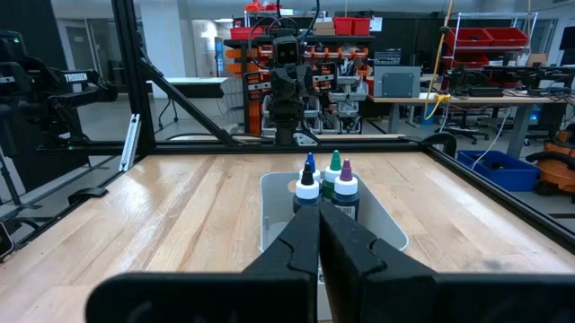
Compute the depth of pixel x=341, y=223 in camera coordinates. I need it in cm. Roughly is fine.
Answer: 8 cm.
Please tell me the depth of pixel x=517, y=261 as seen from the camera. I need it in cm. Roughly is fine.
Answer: 35 cm.
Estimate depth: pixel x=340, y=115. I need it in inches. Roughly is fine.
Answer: 91 in.
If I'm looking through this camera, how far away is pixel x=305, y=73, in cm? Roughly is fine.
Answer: 56 cm.
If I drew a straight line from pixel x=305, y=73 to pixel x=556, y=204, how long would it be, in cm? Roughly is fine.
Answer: 265 cm.
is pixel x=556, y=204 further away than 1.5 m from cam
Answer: Yes.
